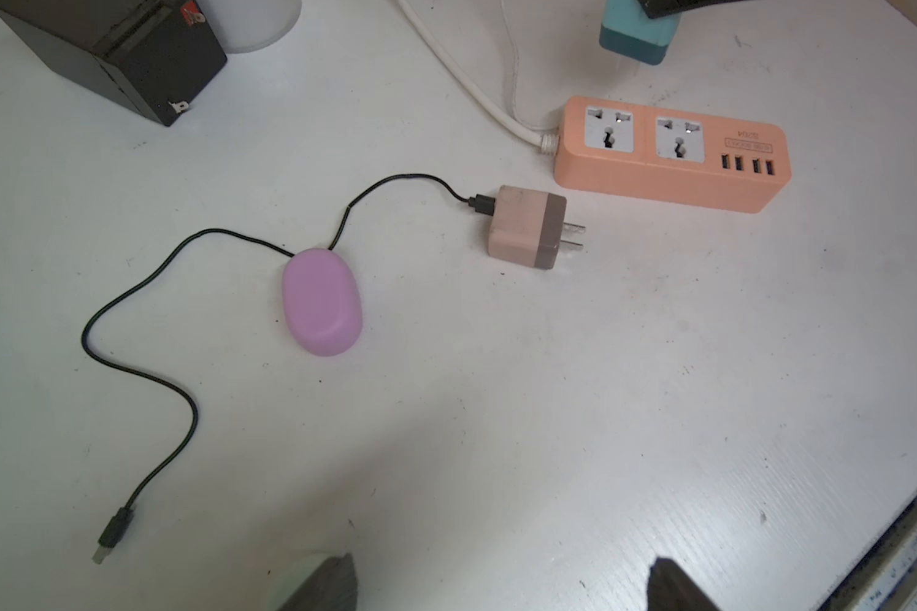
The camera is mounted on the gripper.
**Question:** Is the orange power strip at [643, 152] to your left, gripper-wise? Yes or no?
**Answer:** no

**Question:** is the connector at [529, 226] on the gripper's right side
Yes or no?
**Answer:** yes

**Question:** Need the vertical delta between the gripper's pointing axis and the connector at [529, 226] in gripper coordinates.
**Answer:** up 3.5 cm

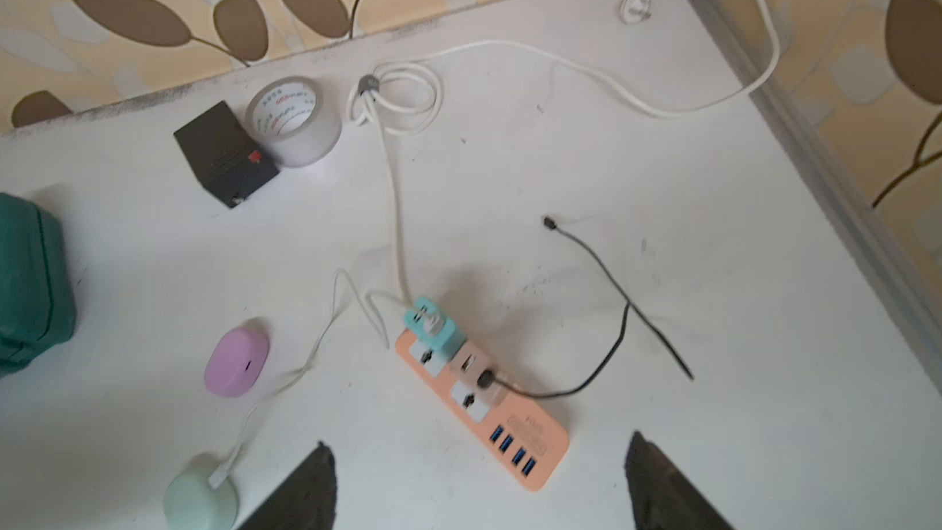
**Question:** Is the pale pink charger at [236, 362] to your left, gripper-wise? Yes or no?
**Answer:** yes

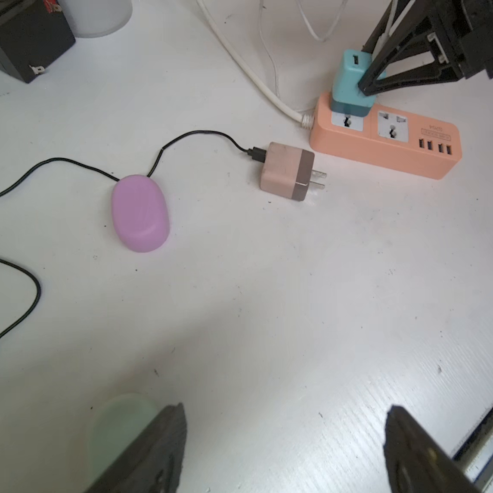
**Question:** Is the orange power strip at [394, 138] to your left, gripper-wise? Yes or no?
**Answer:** no

